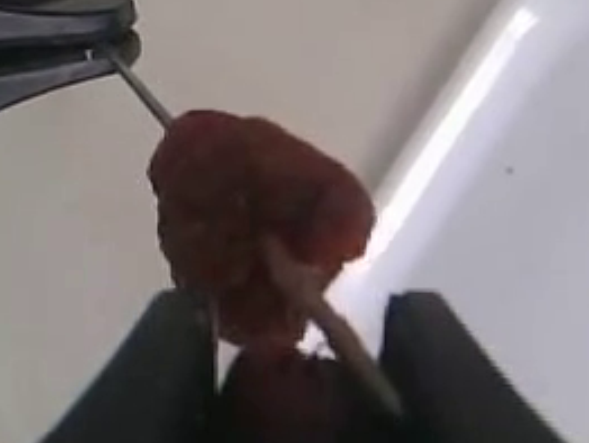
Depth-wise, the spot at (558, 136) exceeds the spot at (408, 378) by 182 mm.
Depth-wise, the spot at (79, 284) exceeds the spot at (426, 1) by 107 mm.
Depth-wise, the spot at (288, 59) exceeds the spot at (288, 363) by 253 mm.
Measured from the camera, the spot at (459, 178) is 303 mm away.
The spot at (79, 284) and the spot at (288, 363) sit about 329 mm from each other.
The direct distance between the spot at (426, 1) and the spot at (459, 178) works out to 58 mm.
